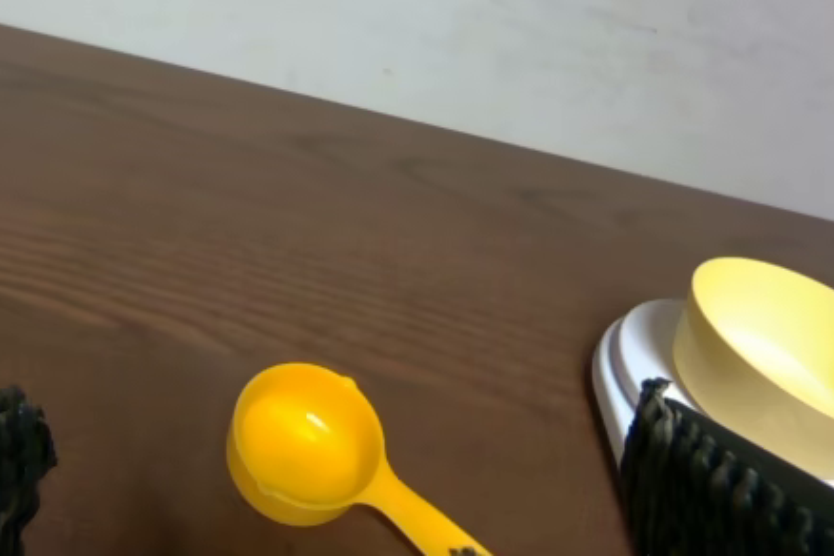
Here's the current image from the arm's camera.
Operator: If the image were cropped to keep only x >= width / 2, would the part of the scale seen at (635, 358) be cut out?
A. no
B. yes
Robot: A. no
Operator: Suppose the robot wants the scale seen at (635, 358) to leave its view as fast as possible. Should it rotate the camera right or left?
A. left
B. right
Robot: A. left
